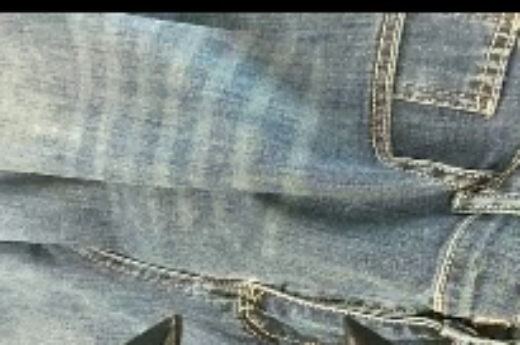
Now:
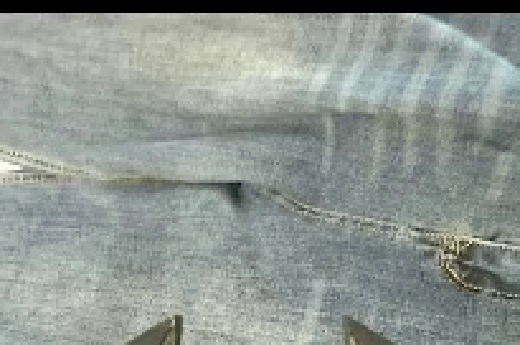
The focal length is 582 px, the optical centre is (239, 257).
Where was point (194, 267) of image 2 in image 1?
[33, 321]
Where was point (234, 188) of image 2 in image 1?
[36, 247]
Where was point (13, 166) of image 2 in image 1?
out of view
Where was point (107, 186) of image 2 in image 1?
out of view
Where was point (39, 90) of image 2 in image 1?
out of view
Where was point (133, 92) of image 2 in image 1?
out of view
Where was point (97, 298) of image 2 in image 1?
out of view
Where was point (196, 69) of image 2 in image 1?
out of view
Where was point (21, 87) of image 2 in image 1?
out of view
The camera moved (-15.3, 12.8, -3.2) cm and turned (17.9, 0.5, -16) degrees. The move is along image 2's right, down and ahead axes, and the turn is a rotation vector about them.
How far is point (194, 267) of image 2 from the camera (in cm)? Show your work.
Same point in image 1: (33, 321)
Lens distortion: small
Corrected for the turn = (33, 321) rotated by (-17.9, -0.5, 16) degrees = (-25, 448)
Disparity in x = -25 - 194 = -219 px
Pixels from centre = -25 - 239 = -264 px
Depth = (focal length · move right - pixels from centre · move ahead) / disparity = (582 · (-15.3) - (-264) · (-3.2)) / (-219) = (-8904.6 - 844.8) / (-219) = -9749.4 / (-219) = 44.5 cm
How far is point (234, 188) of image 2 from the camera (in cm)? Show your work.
Same point in image 1: (36, 247)
Lens distortion: small
Corrected for the turn = (36, 247) rotated by (-17.9, -0.5, 16) degrees = (9, 372)
Disparity in x = 9 - 234 = -225 px
Pixels from centre = 9 - 239 = -230 px
Depth = (focal length · move right - pixels from centre · move ahead) / disparity = (582 · (-15.3) - (-230) · (-3.2)) / (-225) = (-8904.6 - 736) / (-225) = -9640.6 / (-225) = 42.8 cm
